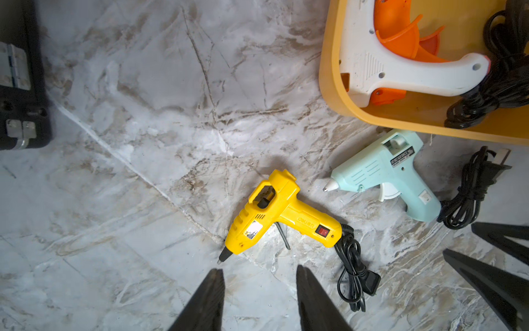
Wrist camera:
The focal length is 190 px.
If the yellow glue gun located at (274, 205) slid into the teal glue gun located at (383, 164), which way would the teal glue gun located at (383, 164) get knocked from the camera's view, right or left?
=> right
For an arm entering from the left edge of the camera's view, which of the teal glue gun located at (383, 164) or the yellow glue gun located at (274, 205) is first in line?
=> the yellow glue gun
